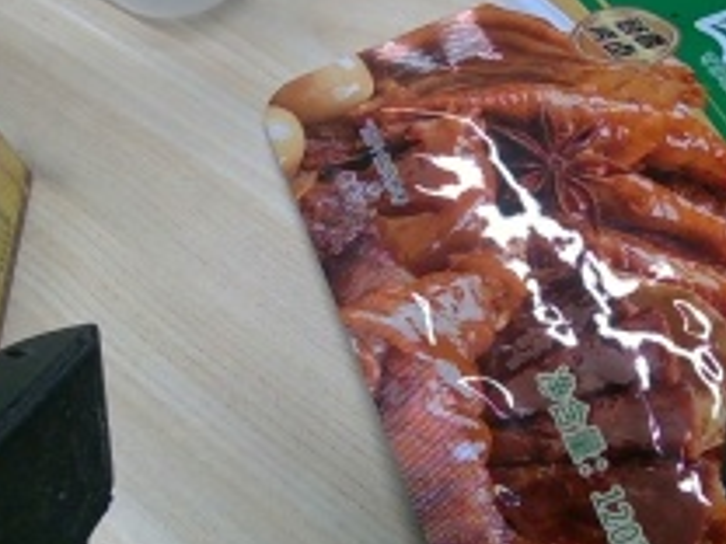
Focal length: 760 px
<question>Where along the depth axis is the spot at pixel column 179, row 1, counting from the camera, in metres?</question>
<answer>Roughly 0.217 metres.</answer>
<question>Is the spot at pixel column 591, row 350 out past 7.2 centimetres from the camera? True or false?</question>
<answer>true</answer>
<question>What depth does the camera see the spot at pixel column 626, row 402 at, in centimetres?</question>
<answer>Roughly 15.3 centimetres from the viewpoint.</answer>
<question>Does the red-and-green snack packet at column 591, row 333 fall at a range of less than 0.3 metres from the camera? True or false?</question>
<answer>true</answer>
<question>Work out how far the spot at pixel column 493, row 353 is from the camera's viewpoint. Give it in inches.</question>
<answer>I'd estimate 6.3 inches.</answer>
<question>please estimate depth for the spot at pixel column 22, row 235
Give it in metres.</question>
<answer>It's 0.192 metres away.</answer>
